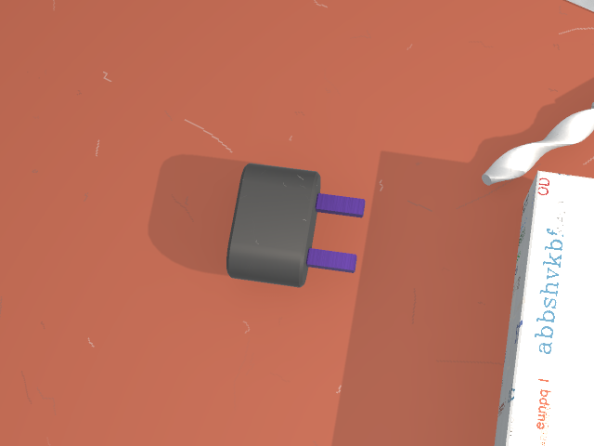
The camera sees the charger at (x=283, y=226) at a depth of 0.36 metres.
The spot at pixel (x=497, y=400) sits 0.36 metres from the camera.
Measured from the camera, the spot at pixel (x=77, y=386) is 0.38 metres away.
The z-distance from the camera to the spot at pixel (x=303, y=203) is 0.37 metres.
